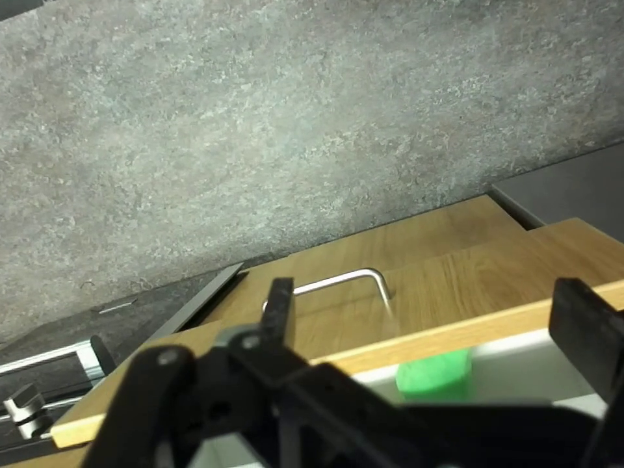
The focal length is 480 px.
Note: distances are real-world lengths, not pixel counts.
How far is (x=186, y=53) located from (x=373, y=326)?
1015 mm

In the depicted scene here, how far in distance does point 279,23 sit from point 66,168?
0.688 m

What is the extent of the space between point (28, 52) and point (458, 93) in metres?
1.078

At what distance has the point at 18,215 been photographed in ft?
4.481

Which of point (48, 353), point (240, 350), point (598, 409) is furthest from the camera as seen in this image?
point (48, 353)

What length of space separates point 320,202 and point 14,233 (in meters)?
0.893

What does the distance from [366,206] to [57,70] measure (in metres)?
0.860

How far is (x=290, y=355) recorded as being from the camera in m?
0.111

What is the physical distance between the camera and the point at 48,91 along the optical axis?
125.7 centimetres

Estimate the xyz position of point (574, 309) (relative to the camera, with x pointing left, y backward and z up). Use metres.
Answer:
(-0.079, -0.140, -0.022)

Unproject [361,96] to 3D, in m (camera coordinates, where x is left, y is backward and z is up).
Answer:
(-0.115, -1.094, 0.316)

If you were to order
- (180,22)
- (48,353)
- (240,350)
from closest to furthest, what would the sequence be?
(240,350) < (48,353) < (180,22)

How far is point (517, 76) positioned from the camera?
102.1 centimetres

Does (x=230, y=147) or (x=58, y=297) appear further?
(x=58, y=297)

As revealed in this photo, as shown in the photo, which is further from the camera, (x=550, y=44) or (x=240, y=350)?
(x=550, y=44)

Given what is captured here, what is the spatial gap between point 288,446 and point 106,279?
4.498 feet

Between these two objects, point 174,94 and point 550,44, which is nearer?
point 550,44

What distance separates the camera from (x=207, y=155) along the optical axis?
1202 mm

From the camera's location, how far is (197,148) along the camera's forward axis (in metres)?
1.204

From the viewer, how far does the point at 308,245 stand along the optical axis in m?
1.197

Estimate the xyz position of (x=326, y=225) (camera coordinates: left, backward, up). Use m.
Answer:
(-0.037, -1.177, 0.020)

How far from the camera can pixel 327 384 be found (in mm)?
93

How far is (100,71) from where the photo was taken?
121.5 centimetres
